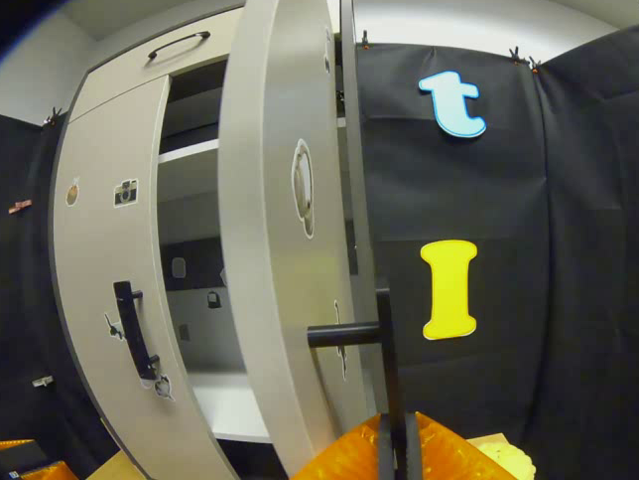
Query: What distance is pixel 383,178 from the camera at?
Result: Around 849 mm
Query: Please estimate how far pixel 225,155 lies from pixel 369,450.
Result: Around 126 mm
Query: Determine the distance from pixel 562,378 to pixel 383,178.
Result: Around 902 mm
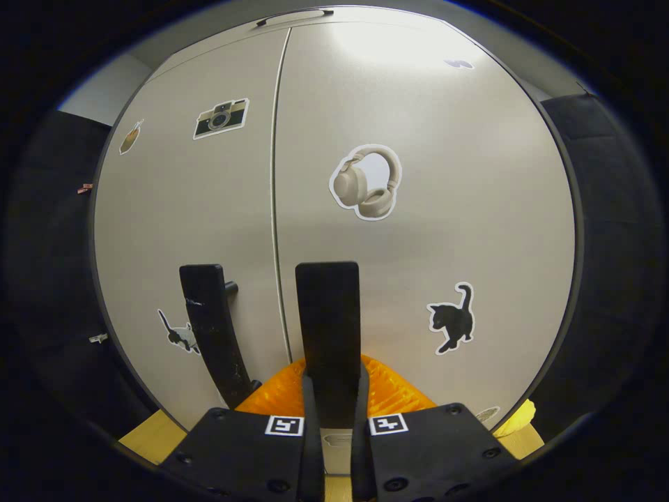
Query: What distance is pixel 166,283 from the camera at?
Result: Around 146 mm
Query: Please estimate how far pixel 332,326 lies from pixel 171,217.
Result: Around 153 mm
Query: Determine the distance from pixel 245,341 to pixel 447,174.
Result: Around 194 mm
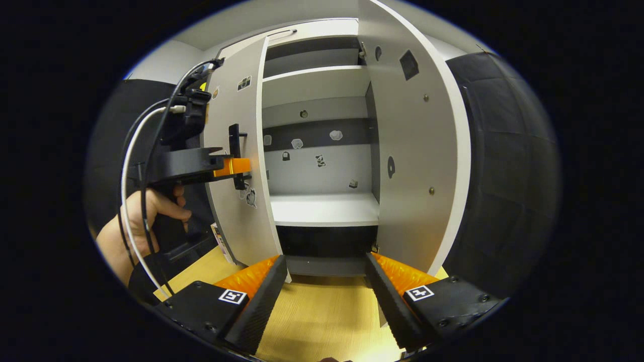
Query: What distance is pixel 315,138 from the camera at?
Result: Around 598 mm
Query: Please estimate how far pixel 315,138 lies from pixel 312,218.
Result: Around 360 mm
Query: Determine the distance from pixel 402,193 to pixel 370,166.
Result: Around 408 mm
